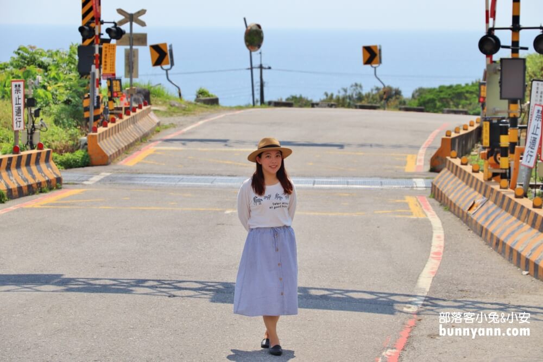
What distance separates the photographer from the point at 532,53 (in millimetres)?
41156

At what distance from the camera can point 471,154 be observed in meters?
22.9

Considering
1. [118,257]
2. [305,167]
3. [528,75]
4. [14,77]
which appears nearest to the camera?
[118,257]

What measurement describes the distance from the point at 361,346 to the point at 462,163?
354 inches

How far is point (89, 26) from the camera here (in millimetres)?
21984

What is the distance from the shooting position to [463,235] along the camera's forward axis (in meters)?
12.8

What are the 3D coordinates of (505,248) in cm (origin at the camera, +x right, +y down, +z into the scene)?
(302, 87, 1111)

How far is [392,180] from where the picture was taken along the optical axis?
19.1 metres

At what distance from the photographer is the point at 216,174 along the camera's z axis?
64.4ft

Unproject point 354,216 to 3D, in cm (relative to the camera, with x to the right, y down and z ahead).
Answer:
(140, 60, 1457)

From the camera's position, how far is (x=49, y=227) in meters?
12.5

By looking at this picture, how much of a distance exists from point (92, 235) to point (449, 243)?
5015 mm

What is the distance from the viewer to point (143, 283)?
9.21 meters

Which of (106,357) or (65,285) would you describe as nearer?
(106,357)

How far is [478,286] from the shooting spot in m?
9.62

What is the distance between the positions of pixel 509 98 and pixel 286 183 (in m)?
6.91

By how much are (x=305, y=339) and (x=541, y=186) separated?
23.9 ft

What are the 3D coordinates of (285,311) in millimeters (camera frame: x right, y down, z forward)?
(116, 1053, 6969)

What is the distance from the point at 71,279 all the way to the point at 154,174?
402 inches

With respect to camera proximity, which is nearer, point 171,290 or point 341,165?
point 171,290

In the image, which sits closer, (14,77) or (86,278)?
(86,278)

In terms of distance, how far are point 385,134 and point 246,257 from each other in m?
20.2

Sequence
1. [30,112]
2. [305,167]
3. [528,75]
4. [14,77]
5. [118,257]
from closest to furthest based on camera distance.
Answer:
[118,257]
[30,112]
[305,167]
[14,77]
[528,75]
